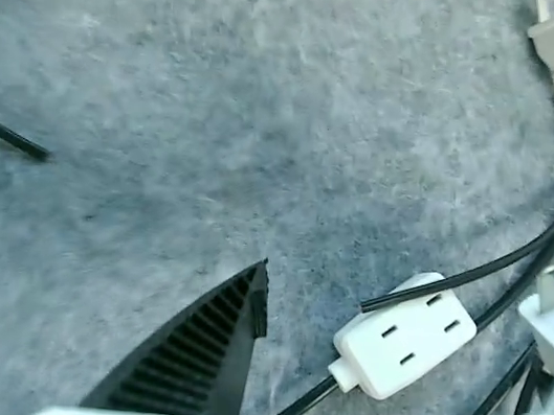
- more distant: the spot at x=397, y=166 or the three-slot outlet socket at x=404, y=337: The spot at x=397, y=166.
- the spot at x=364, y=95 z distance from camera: 232 millimeters.
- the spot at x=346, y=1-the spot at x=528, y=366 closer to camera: The spot at x=528, y=366.
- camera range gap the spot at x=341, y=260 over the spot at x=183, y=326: 107 millimeters.
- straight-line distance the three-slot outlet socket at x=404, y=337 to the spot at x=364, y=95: 119 millimeters.
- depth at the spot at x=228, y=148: 250 millimeters.
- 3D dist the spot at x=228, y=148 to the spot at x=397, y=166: 89 millimeters.
